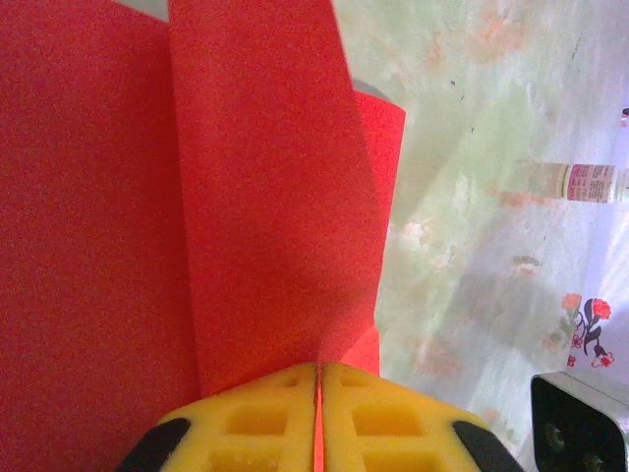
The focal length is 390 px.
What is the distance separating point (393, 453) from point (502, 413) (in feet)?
0.924

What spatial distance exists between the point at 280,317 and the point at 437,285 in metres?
0.093

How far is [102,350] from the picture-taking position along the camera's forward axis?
6.0cm

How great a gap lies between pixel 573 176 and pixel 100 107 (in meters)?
0.344

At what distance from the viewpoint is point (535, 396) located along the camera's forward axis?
0.487ft

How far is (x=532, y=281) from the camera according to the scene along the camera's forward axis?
0.283 meters

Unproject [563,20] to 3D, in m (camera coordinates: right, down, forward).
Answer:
(0.146, -0.127, 0.225)

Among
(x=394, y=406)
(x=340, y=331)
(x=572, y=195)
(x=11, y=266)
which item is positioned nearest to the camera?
(x=11, y=266)

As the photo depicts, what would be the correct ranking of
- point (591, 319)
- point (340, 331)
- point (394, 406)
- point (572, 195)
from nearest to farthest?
point (394, 406) < point (340, 331) < point (572, 195) < point (591, 319)

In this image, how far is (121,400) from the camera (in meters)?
0.063

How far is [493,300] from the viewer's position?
21.7 cm

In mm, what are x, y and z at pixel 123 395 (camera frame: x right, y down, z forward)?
(-32, 26, 63)

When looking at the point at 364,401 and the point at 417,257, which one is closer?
the point at 364,401

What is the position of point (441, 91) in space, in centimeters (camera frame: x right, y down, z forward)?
(4.2, -4.8, 12.8)

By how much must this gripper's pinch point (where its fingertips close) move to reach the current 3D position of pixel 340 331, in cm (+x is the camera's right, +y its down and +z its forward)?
(0.5, -0.6, 0.0)

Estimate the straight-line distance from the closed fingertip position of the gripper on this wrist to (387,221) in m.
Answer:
0.042

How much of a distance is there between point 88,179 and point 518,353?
1.043ft

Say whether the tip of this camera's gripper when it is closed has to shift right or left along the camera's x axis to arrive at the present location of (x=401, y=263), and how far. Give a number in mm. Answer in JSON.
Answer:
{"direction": "right", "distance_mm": 28}

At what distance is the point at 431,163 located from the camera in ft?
0.431

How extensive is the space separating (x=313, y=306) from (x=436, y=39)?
0.093 m

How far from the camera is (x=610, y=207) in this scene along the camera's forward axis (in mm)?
582

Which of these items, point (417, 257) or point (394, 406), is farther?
point (417, 257)

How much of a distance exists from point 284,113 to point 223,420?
54 mm

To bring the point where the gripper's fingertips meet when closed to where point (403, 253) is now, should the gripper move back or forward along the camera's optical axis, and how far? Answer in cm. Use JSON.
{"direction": "forward", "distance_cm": 3.2}

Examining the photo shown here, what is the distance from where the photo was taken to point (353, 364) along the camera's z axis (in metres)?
0.105

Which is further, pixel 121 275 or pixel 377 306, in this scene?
pixel 377 306

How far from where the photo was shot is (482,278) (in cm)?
19.4
